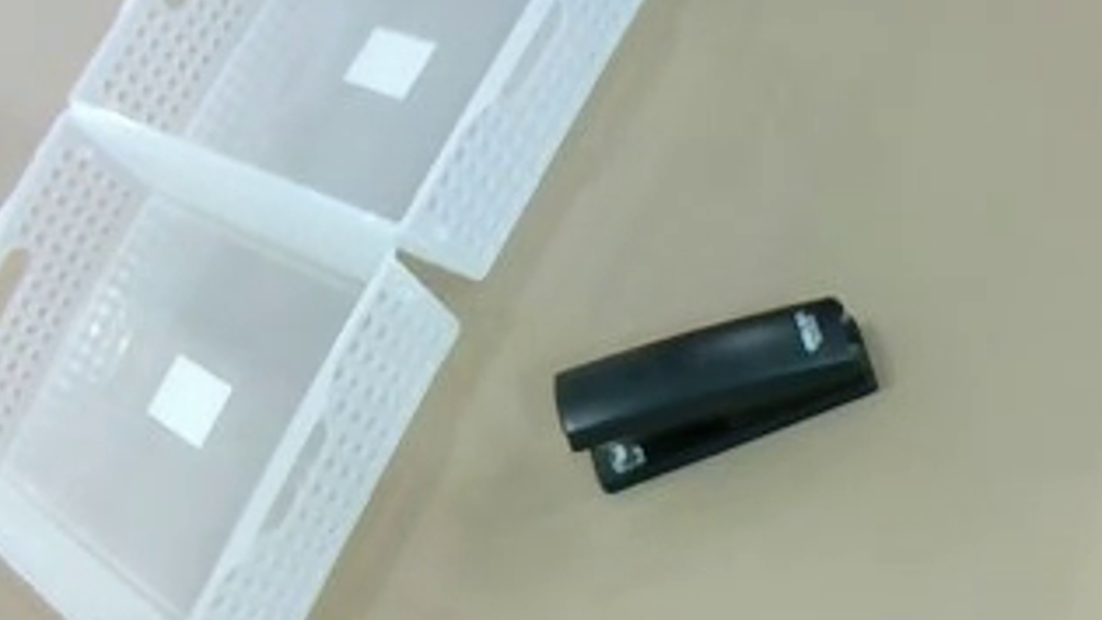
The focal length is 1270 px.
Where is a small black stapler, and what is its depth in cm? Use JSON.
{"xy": [655, 408], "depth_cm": 46.4}
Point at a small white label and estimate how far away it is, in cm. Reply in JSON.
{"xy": [393, 57], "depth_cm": 65.9}
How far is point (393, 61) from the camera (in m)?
0.658
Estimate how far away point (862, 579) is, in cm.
46.0
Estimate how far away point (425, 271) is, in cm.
59.1
